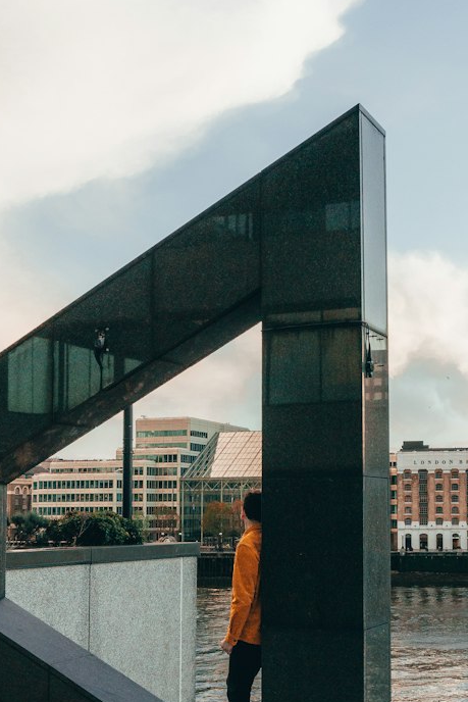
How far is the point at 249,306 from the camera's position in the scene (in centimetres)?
665

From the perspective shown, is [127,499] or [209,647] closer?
[127,499]

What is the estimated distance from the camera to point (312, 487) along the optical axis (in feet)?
19.5

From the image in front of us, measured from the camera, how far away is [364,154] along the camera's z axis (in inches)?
242

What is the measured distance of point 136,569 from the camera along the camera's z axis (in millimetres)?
18495

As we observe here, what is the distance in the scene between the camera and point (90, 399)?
716cm

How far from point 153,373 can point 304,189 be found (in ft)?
6.00

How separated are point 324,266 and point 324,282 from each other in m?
0.10

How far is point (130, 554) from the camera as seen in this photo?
18220mm

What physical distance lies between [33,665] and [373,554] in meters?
2.69

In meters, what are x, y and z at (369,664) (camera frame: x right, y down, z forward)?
(0.82, 1.91, 5.72)

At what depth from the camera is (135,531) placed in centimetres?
2076

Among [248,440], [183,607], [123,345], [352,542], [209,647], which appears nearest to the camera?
[352,542]

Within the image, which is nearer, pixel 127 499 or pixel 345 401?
pixel 345 401

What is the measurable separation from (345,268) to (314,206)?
48 centimetres

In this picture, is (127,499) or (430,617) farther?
(430,617)

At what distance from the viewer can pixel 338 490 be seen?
230 inches

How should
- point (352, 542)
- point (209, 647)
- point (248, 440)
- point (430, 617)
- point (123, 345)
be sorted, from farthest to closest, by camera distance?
point (248, 440)
point (430, 617)
point (209, 647)
point (123, 345)
point (352, 542)

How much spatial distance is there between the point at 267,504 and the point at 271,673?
41.4 inches

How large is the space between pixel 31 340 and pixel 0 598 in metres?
2.11

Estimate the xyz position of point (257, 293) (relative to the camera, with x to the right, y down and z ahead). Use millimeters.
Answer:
(165, -378, 6542)

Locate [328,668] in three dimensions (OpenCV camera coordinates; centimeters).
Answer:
(57, 193, 573)

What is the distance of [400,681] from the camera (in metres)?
31.6
